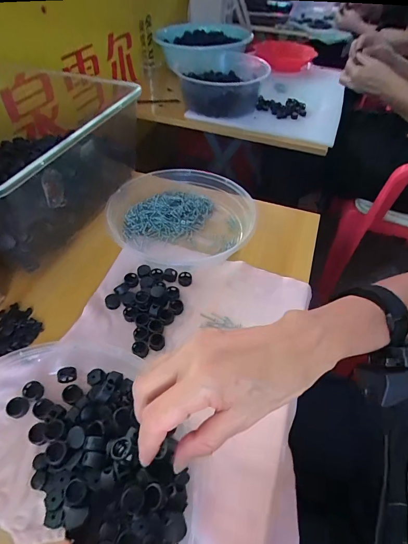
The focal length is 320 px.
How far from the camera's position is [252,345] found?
22.0 centimetres

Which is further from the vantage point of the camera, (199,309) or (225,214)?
(225,214)

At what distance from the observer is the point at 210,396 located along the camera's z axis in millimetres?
202

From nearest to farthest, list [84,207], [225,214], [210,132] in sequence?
1. [84,207]
2. [225,214]
3. [210,132]

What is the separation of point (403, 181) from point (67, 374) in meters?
0.77

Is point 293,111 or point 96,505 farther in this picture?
point 293,111

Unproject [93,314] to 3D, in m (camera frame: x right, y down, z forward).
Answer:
(-0.125, 0.048, 0.366)

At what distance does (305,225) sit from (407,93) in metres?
0.51

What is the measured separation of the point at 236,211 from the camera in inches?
19.04

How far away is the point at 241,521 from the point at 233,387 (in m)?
0.14

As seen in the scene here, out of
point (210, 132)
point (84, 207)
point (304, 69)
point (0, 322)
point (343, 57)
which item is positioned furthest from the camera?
point (343, 57)

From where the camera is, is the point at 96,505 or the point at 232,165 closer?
the point at 96,505

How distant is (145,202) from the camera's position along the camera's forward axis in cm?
48.7

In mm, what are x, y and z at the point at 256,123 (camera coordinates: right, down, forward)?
(128, -364, 791)

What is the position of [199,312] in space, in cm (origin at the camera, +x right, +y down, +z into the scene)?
(-0.6, 4.8, 38.4)

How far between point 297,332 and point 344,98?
0.83 m

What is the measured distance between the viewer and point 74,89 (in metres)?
0.72

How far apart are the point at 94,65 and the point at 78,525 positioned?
0.88 meters

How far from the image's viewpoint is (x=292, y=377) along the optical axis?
8.32 inches

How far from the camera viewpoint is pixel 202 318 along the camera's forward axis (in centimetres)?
37.8

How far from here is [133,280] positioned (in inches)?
15.78

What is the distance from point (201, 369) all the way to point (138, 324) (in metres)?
0.17

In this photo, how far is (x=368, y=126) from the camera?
86.6 centimetres
